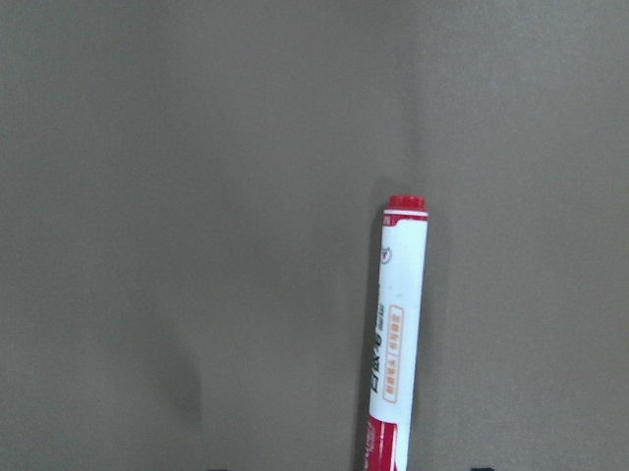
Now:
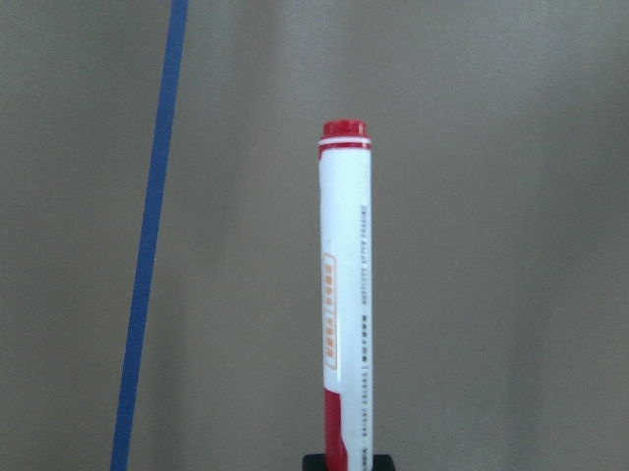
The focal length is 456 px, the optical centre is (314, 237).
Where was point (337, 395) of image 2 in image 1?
moved
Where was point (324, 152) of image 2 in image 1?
moved
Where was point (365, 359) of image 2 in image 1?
moved
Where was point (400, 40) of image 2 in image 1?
out of view
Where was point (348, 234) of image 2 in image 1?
moved
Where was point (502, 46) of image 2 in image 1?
out of view
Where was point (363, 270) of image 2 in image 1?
moved
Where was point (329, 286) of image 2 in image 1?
moved
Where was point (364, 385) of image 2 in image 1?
moved
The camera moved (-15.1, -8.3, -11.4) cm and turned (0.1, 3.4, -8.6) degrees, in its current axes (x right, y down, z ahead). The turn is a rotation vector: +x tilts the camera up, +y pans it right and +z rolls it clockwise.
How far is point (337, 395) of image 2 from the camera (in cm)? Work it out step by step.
Match in image 1: it moved, so can't triangulate
Depth by eye ≈ 12.4 cm
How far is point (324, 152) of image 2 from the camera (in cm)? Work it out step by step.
Match in image 1: it moved, so can't triangulate
Depth by eye ≈ 12.1 cm
